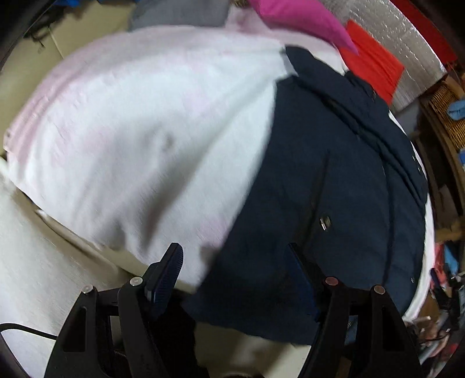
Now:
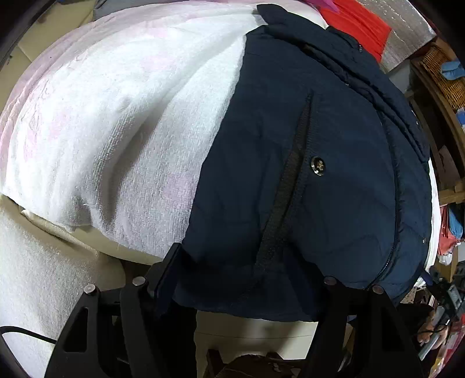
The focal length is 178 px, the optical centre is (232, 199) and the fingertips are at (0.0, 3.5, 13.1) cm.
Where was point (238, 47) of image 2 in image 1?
[269, 96]
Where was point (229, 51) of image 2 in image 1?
[261, 99]
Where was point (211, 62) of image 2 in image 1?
[245, 109]
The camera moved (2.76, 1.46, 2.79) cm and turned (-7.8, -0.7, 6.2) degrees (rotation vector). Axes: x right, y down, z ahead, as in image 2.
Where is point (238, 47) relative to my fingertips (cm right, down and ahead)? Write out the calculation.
Match in image 1: (269, 96)
Lens distortion: too large to triangulate
Depth by eye ≈ 14.8 cm
Right of the camera ≈ 0.7 cm
Down from the camera ≈ -17.2 cm
From the fingertips = (right, down, depth) − fingertips = (0.7, -17.2, 14.8) − (0.0, 3.5, 13.1) = (0.7, -20.7, 1.7) cm
Would the fingertips close on that exact spot? no
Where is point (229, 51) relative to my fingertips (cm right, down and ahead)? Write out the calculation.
Match in image 1: (261, 99)
Lens distortion: too large to triangulate
Depth by eye ≈ 14.4 cm
Right of the camera ≈ -0.3 cm
Down from the camera ≈ -16.0 cm
From the fingertips = (right, down, depth) − fingertips = (-0.3, -16.0, 14.4) − (0.0, 3.5, 13.1) = (-0.3, -19.5, 1.3) cm
Would the fingertips close on that exact spot? no
